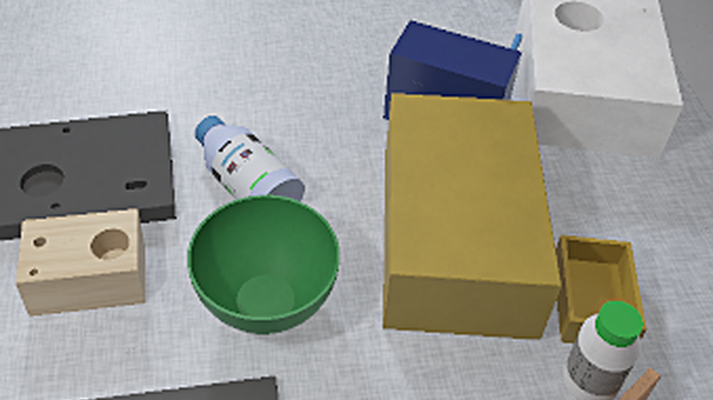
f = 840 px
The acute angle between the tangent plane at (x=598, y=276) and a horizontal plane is 0 deg.
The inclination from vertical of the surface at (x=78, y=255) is 89 deg.
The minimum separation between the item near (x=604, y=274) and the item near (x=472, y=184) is 16 millimetres.
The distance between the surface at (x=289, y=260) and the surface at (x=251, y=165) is 90 millimetres.
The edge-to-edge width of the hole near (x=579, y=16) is 50 millimetres.
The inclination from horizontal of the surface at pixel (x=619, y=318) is 0 deg.
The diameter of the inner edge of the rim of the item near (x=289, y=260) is 115 millimetres.
